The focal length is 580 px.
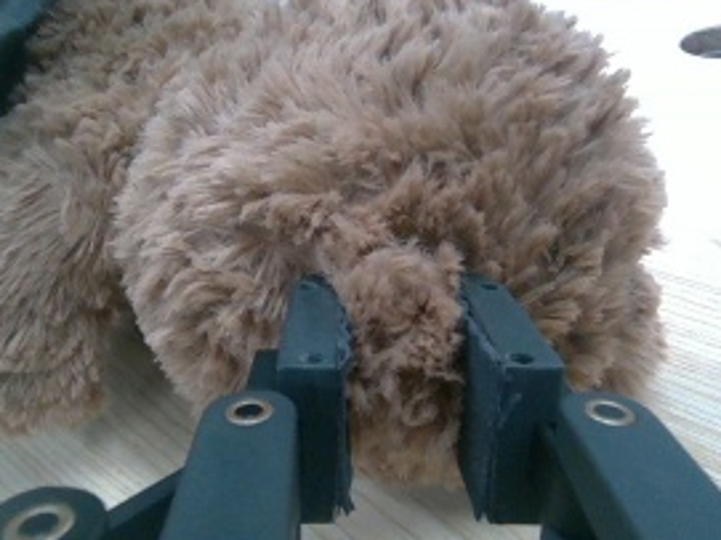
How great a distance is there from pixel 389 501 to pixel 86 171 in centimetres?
12.6

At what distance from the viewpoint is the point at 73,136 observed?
162mm

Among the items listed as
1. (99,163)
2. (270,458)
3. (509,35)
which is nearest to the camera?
(270,458)

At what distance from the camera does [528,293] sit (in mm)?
113

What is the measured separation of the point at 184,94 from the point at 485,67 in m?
0.062

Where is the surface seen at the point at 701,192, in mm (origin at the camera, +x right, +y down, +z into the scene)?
(136, -31, 234)

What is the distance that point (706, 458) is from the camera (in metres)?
0.151

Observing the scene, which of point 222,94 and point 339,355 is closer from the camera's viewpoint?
point 339,355

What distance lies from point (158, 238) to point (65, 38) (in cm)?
11.3

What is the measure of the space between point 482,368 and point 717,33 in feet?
1.175

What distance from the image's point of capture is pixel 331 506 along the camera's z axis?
79 millimetres

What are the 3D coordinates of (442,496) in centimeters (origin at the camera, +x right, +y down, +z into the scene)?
(2.3, 6.3, 15.9)

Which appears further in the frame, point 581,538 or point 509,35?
point 509,35

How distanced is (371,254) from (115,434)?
15.3cm

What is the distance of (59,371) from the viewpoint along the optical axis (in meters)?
0.171

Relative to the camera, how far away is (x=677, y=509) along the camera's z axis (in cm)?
5.6

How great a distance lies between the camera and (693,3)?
384 millimetres

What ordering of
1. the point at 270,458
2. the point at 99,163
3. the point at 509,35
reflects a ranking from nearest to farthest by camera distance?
the point at 270,458 < the point at 509,35 < the point at 99,163

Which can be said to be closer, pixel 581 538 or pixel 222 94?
pixel 581 538

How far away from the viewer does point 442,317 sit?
0.091 metres

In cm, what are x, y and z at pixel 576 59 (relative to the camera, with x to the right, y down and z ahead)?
(4.3, -4.2, 11.7)

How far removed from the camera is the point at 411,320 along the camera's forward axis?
0.092m
